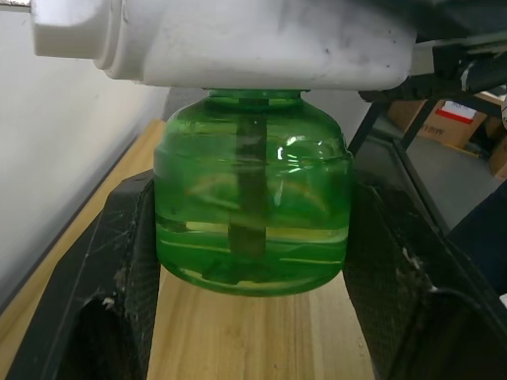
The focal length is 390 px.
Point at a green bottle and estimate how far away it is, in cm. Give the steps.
Pixel: (253, 178)
Edge pixels: (155, 192), (350, 192)
Span in the image = 350 - 155 = 195 px
Real span: about 3.8 cm
Distance = focal length * real span / span in the image = 390 * 3.8 / 195 = 7.6 cm
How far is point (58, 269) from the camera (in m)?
0.06
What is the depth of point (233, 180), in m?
0.07
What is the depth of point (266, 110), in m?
0.07
